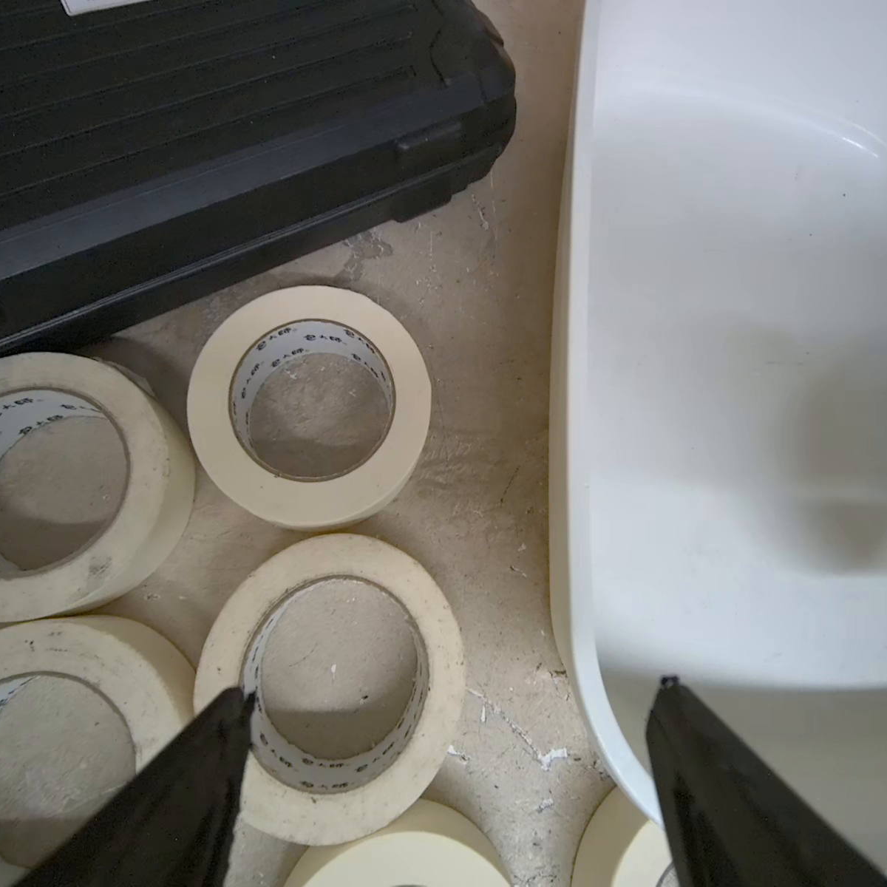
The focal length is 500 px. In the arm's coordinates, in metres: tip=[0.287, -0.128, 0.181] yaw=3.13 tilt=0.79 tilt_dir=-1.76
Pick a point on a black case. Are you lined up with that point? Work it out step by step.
Black case: pixel (25, 174)
Where the gripper would land, going straight down: (404, 647)
Offset right in the image ≈ -0.169 m
Offset up in the image ≈ 0.180 m
Image right, in the arm's axes = (cos(yaw), sin(yaw)) = (cos(3.13), sin(3.13)) = (-1.000, 0.012)
Image up, in the arm's axes = (-sin(yaw), cos(yaw)) = (-0.012, -1.000)
Move = offset right × image right + offset up × image up = -0.169 × (-1.000, 0.012) + 0.180 × (-0.012, -1.000) = (0.167, -0.182) m
Target = tip + move = (0.287, -0.128) + (0.167, -0.182) = (0.454, -0.310) m
Distance to move = √(0.167² + (-0.182)²) = 0.247 m
Lined up (within 0.02 m)? 0.247 ≥ 0.02, so no
